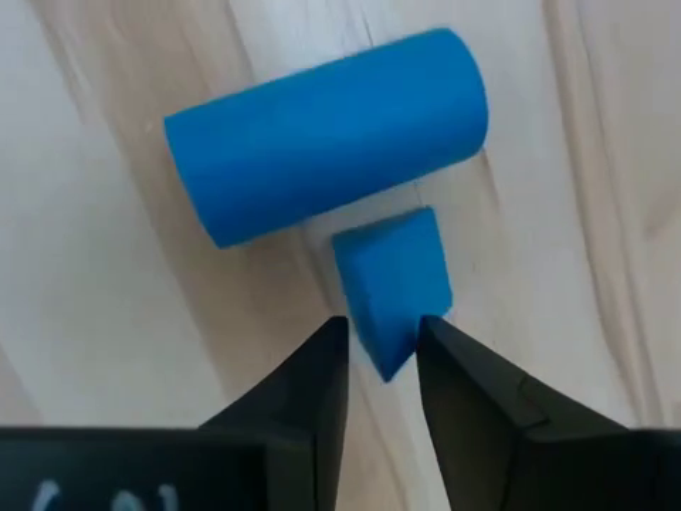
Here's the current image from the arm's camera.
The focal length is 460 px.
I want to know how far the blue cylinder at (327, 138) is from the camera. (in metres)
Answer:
0.086 metres
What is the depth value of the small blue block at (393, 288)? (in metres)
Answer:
0.107 metres
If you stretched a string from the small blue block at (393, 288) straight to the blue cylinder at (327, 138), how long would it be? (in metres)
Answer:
0.039 metres
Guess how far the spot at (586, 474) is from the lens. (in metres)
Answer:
0.045 metres
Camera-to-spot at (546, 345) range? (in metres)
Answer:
0.137 metres
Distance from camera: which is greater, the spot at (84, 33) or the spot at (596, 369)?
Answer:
The spot at (596, 369)
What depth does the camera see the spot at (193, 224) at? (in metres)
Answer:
0.110 metres
